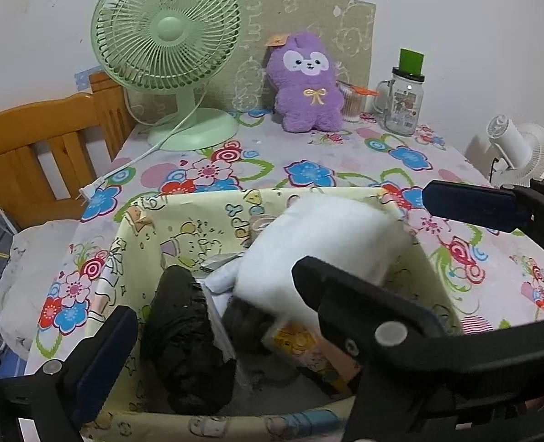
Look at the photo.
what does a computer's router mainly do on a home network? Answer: passes data between devices and the internet
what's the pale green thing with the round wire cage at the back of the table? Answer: it's a desk fan.
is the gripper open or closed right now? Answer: the gripper looks open, with its dark fingers spread wide apart.
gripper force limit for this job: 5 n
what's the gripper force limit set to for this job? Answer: the gripper force limit is 5 n.
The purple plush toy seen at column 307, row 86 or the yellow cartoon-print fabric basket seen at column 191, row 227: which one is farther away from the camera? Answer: purple plush toy
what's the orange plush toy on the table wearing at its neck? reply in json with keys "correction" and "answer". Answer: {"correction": "the plush toy is purple, not orange", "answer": "a yellow bow"}
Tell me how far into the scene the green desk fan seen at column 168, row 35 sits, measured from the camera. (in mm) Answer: 287
